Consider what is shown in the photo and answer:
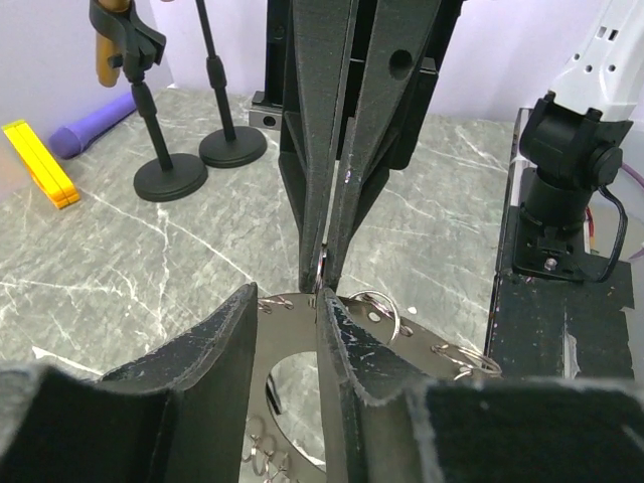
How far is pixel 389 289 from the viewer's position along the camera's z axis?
47.0cm

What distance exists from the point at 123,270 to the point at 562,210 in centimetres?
51.0

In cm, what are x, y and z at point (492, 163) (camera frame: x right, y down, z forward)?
(24.4, -11.2, 63.2)

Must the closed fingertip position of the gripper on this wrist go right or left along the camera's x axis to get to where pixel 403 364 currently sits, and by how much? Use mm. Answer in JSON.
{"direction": "right", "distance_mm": 28}

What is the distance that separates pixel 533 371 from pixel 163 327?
14.15 inches

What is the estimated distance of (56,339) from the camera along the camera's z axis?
44.4cm

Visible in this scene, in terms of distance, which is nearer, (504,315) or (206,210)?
(504,315)

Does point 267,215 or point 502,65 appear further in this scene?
point 502,65

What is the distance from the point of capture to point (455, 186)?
59.7 cm

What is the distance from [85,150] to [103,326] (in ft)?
1.377

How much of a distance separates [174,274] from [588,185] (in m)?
0.457

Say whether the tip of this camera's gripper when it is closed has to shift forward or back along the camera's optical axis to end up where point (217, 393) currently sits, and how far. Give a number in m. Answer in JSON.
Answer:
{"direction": "back", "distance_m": 0.064}

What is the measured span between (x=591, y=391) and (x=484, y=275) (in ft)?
1.540

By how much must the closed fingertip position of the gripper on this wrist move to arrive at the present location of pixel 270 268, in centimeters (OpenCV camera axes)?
(-4.8, 1.3, 35.5)

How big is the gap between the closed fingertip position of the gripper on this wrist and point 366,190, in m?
0.064

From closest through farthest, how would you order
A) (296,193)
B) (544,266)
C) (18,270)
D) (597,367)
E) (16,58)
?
(296,193) → (597,367) → (544,266) → (18,270) → (16,58)

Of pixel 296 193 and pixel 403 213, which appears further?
pixel 403 213

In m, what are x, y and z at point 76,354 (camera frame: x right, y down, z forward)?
(-0.250, 0.115, 0.429)

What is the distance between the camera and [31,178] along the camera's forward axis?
681mm

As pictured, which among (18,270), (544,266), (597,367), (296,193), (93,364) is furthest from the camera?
(18,270)

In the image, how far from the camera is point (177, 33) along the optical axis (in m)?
0.867

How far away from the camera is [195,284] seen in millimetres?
493

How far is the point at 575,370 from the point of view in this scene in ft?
1.260

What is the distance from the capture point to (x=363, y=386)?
0.224 ft

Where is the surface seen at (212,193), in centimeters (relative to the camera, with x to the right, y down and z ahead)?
(-15.8, -6.9, 61.9)

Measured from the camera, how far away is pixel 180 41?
34.60 inches

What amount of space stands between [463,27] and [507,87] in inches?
4.80
